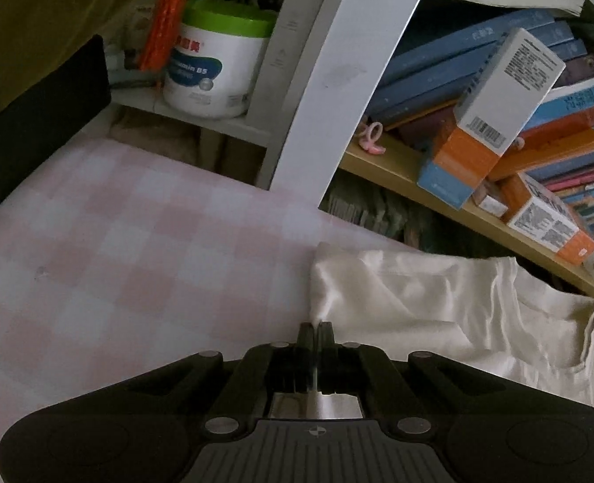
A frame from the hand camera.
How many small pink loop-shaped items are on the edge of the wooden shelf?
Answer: Just one.
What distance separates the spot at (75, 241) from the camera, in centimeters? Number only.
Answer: 15.8
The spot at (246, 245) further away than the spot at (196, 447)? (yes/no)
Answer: Yes.
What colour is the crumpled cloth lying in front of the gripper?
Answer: The crumpled cloth is off-white or cream.
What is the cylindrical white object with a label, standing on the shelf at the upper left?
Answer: It is a plastic tub or bottle with a lid.
